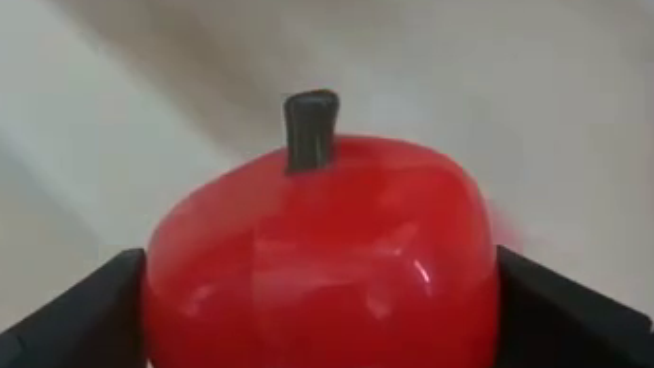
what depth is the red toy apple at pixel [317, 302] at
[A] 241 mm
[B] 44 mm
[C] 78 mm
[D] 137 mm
[C] 78 mm
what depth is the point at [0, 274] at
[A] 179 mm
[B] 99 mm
[A] 179 mm
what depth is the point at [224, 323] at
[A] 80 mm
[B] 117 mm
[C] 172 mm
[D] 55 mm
[A] 80 mm
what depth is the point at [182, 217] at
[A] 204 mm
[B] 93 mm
[B] 93 mm
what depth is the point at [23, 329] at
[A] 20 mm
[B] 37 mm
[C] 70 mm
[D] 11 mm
[C] 70 mm
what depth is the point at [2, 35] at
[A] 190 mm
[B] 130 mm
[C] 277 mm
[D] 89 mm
[A] 190 mm
